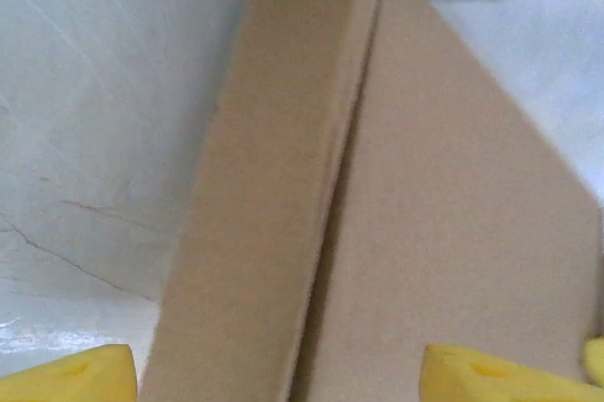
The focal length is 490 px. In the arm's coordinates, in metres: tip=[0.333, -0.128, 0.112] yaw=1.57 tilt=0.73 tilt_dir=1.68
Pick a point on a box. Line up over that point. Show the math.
Box: at (381, 236)
Where the gripper would land: (83, 217)
Offset right in the image: about 0.050 m
Offset up in the image: about 0.006 m (as if seen from straight overhead; perspective puts the point's pixel below the landing spot)
Image right, in the arm's axes = (cos(yaw), sin(yaw)) = (cos(1.57), sin(1.57)) = (0.001, 1.000)
Image up, in the arm's axes = (-sin(yaw), cos(yaw)) = (-1.000, 0.001)
Move = offset right * image right + offset up * image up = 0.050 * (0.001, 1.000) + 0.006 * (-1.000, 0.001) = (-0.006, 0.050) m
New position = tip + move = (0.333, -0.128) + (-0.006, 0.050) = (0.327, -0.078) m
Distance to move = sqrt((-0.006)^2 + 0.050^2) = 0.050 m
Lined up before the move (within 0.02 m)? 0.050 >= 0.02, so no
